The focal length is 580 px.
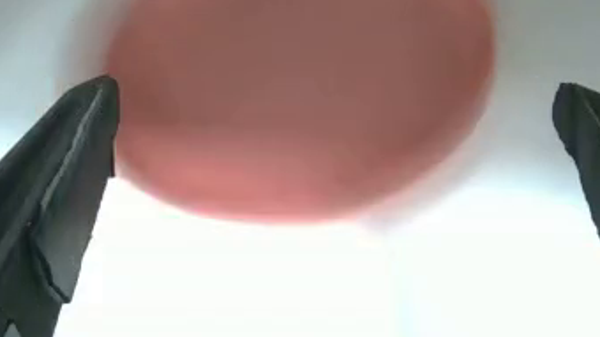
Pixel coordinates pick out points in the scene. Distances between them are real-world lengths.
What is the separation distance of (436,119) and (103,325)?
0.141m

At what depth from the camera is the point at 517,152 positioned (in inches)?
7.85

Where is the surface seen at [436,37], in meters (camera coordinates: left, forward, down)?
(-0.057, 0.238, -0.055)

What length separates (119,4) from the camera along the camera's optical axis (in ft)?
0.953

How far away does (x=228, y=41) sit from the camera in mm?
262

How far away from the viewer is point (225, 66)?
0.837 ft

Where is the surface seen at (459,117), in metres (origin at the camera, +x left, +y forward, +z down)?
(-0.060, 0.217, -0.019)

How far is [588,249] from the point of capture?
0.180 m

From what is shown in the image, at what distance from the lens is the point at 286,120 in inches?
9.40

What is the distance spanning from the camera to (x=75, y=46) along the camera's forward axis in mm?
281

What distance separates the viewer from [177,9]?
0.277 meters

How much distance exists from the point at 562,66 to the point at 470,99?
36 millimetres

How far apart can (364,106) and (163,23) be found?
0.111m

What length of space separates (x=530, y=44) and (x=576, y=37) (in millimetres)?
17
